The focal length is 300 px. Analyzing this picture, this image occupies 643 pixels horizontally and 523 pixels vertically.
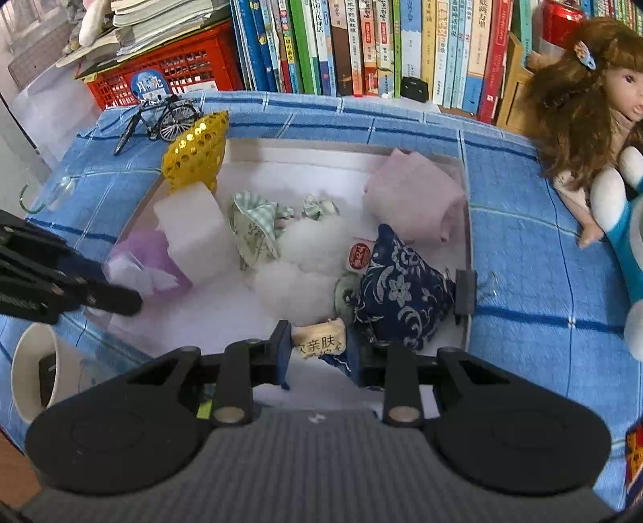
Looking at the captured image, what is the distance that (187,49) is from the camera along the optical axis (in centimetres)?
32.5

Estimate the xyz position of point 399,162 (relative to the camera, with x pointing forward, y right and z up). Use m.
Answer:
(0.232, 0.066, 0.078)

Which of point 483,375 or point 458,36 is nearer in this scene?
point 483,375

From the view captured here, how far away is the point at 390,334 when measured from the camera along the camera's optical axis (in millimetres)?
159

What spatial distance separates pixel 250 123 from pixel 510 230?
339 millimetres

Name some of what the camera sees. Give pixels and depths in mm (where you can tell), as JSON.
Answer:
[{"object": "navy floral pouch", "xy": [401, 290], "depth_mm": 164}, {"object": "small beige packet", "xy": [319, 342], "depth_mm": 134}, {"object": "red crate", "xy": [177, 73], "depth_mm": 373}, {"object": "folded pink cloth", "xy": [413, 193], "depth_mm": 211}, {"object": "white foam block", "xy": [197, 229], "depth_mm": 201}, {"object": "paper cup", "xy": [32, 370]}]

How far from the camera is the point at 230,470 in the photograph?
0.130 ft

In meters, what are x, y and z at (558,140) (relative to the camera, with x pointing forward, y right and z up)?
(0.226, 0.256, 0.124)

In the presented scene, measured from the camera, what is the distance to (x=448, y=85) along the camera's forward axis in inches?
13.20

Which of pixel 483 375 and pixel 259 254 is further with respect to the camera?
pixel 259 254

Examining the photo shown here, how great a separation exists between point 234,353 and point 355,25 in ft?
1.30

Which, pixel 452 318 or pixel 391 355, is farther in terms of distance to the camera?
pixel 452 318

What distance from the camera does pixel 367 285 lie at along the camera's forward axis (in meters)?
0.17

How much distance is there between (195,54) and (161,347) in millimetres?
392

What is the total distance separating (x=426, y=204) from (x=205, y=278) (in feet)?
0.60

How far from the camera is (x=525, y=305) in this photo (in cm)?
19.6

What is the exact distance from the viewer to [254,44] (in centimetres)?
33.1

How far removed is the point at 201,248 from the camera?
201 millimetres
